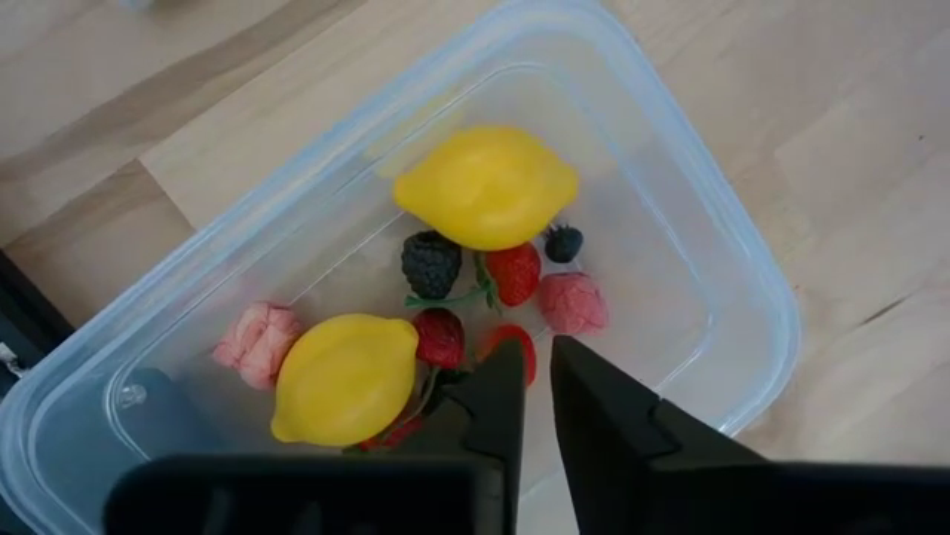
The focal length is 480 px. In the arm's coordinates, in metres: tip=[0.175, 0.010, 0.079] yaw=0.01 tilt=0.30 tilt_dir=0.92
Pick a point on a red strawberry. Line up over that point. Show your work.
Red strawberry: at (440, 351)
Spot straight below the gripper: (464, 296)
Offset right in the picture ≈ -0.012 m
Offset up in the picture ≈ -0.018 m
Picture right, in the arm's axes = (cos(yaw), sin(yaw)) = (cos(0.01), sin(0.01)) = (1.000, 0.010)
Picture up, in the arm's axes = (-sin(yaw), cos(yaw)) = (-0.010, 1.000)
Move = offset right × picture right + offset up × picture up = -0.012 × (1.000, 0.010) + (-0.018) × (-0.010, 1.000) = (-0.012, -0.018) m
Goal = tip + move = (0.175, 0.010) + (-0.012, -0.018) = (0.163, -0.008) m
Distance to move = √((-0.012)² + (-0.018)²) = 0.022 m
Lined up before moving (within 0.02 m)? 0.022 ≥ 0.02, so no
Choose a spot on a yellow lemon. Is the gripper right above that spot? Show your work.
Yellow lemon: at (348, 370)
Spot straight below the gripper: (464, 296)
Offset right in the picture ≈ -0.044 m
Offset up in the picture ≈ -0.020 m
Picture right, in the arm's axes = (cos(yaw), sin(yaw)) = (cos(0.01), sin(0.01)) = (1.000, 0.010)
Picture up, in the arm's axes = (-sin(yaw), cos(yaw)) = (-0.010, 1.000)
Move = offset right × picture right + offset up × picture up = -0.044 × (1.000, 0.010) + (-0.020) × (-0.010, 1.000) = (-0.044, -0.020) m
Goal = tip + move = (0.175, 0.010) + (-0.044, -0.020) = (0.131, -0.010) m
Distance to move = √((-0.044)² + (-0.020)²) = 0.048 m
Lined up (within 0.02 m)? 0.048 ≥ 0.02, so no
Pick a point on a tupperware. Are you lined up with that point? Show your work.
Tupperware: at (490, 80)
Spot straight below the gripper: (464, 296)
Offset right in the picture ≈ 0.011 m
Offset up in the picture ≈ 0.086 m
Picture right, in the arm's axes = (cos(yaw), sin(yaw)) = (cos(0.01), sin(0.01)) = (1.000, 0.010)
Picture up, in the arm's axes = (-sin(yaw), cos(yaw)) = (-0.010, 1.000)
Move = offset right × picture right + offset up × picture up = 0.011 × (1.000, 0.010) + 0.086 × (-0.010, 1.000) = (0.010, 0.086) m
Goal = tip + move = (0.175, 0.010) + (0.010, 0.086) = (0.185, 0.096) m
Distance to move = √(0.010² + 0.086²) = 0.087 m
Lined up (within 0.02 m)? 0.087 ≥ 0.02, so no
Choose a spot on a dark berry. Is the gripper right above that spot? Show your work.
Dark berry: at (431, 253)
Spot straight below the gripper: (464, 296)
Offset right in the picture ≈ -0.015 m
Offset up in the picture ≈ 0.018 m
Picture right, in the arm's axes = (cos(yaw), sin(yaw)) = (cos(0.01), sin(0.01)) = (1.000, 0.010)
Picture up, in the arm's axes = (-sin(yaw), cos(yaw)) = (-0.010, 1.000)
Move = offset right × picture right + offset up × picture up = -0.015 × (1.000, 0.010) + 0.018 × (-0.010, 1.000) = (-0.015, 0.018) m
Goal = tip + move = (0.175, 0.010) + (-0.015, 0.018) = (0.160, 0.028) m
Distance to move = √((-0.015)² + 0.018²) = 0.023 m
Lined up (within 0.02 m)? 0.023 ≥ 0.02, so no
